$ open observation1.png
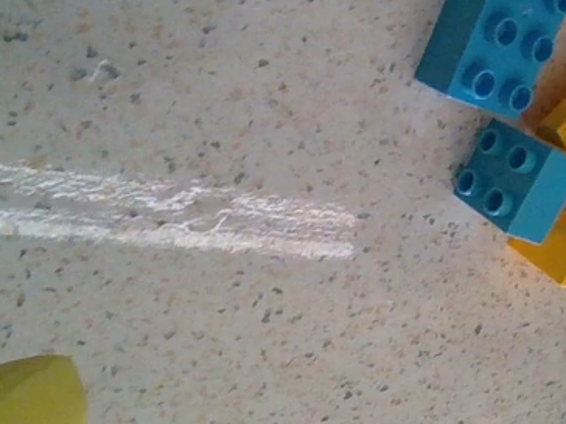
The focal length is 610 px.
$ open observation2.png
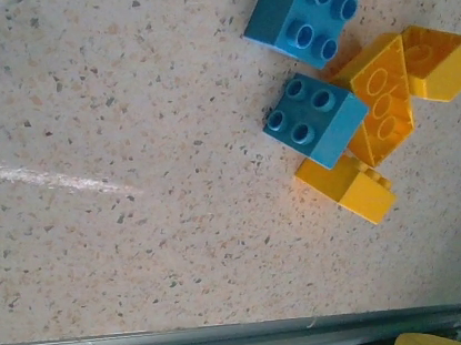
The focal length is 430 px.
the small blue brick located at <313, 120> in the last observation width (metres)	0.04
